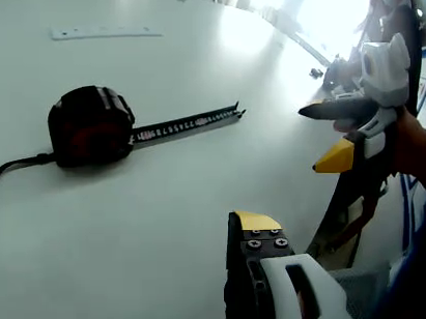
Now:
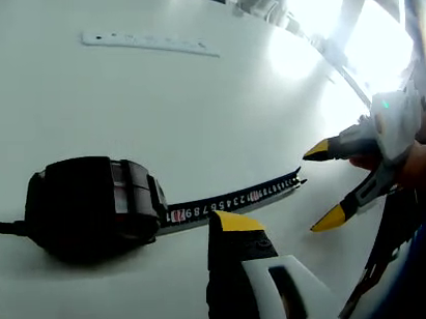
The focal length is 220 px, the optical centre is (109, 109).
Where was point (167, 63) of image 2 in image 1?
[120, 45]
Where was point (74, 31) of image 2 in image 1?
[43, 30]
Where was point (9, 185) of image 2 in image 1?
[24, 135]
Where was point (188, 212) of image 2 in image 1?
[152, 133]
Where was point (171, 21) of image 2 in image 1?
[120, 13]
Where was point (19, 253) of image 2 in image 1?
[41, 177]
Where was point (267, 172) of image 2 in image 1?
[211, 109]
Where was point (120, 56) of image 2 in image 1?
[83, 44]
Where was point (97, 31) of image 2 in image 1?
[62, 28]
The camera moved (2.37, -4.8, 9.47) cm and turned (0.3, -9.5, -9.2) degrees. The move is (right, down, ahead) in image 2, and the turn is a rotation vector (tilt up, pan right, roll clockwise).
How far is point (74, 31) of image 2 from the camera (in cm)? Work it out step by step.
In image 1: (43, 30)
Lens distortion: too large to triangulate
Depth ~ 39.5 cm
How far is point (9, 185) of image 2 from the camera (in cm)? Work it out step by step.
In image 1: (24, 135)
Lens distortion: too large to triangulate
Depth ~ 17.4 cm
